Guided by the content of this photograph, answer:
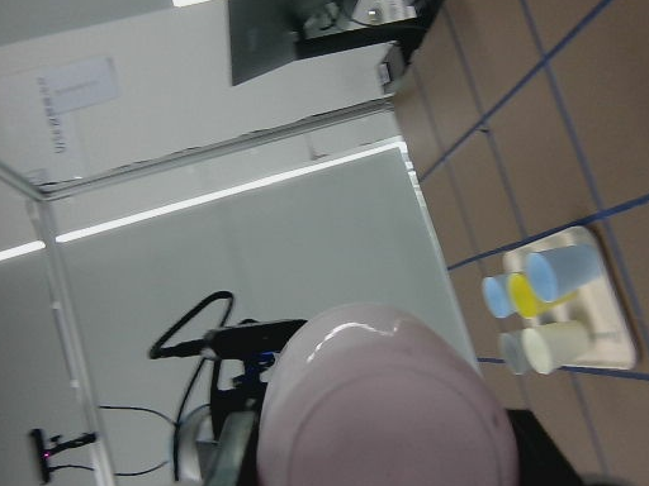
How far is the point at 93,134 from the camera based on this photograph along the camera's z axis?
8.232ft

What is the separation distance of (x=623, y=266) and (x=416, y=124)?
1.613 ft

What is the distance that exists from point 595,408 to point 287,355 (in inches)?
30.74

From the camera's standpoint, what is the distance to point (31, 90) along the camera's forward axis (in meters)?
2.489

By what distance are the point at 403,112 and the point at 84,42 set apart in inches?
78.41

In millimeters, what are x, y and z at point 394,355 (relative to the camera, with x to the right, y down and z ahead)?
(16, 26, 135)

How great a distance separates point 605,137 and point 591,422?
417 mm

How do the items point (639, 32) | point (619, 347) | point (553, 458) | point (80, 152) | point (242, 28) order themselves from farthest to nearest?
point (80, 152) > point (242, 28) > point (619, 347) > point (639, 32) > point (553, 458)

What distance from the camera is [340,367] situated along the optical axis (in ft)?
0.442

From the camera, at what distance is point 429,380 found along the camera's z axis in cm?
13.3

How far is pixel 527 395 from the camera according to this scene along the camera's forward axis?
96.7cm

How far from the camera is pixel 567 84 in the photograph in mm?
692

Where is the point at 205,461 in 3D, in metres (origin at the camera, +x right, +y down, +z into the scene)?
(-0.068, 0.125, 0.342)

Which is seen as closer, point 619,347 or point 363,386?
point 363,386

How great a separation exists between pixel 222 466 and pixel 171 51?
9.010ft

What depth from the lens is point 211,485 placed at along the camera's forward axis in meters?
0.121

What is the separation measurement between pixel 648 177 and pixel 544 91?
0.179 metres

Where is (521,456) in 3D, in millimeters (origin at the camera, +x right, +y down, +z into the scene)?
(45, 49, 135)

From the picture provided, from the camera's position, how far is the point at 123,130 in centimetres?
253.8

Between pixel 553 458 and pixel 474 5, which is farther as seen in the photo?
pixel 474 5

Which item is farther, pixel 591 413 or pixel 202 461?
pixel 591 413

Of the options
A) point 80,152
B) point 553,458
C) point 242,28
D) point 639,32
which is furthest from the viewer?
point 80,152

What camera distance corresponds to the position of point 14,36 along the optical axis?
255.0 centimetres
